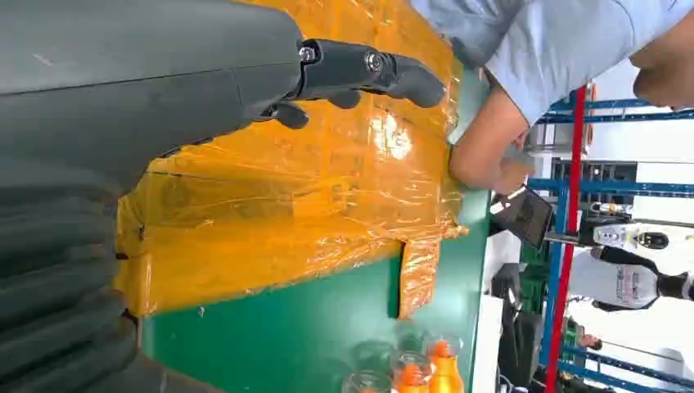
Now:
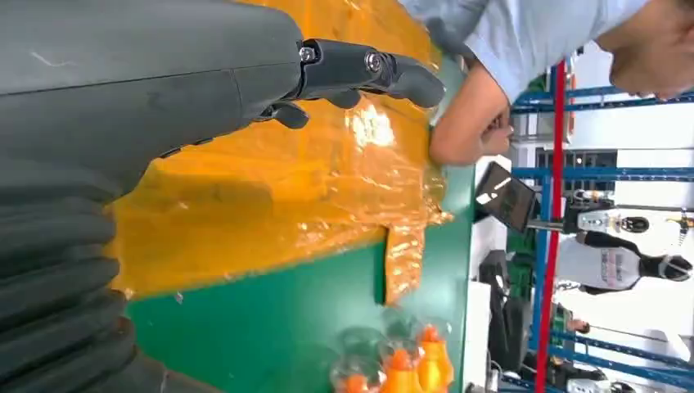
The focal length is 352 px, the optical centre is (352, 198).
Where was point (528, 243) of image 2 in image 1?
[541, 255]
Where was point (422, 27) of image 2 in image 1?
[446, 42]
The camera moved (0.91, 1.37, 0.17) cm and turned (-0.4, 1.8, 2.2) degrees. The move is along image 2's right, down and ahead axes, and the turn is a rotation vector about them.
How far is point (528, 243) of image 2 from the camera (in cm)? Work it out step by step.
Same point in image 1: (541, 255)
Lens distortion: small
Corrected for the turn = (541, 255) rotated by (0.4, -1.8, -2.2) degrees = (529, 245)
Shift in y = 245 − 243 = 2 px, too small to triangulate
Depth by eye ≈ 210.9 cm
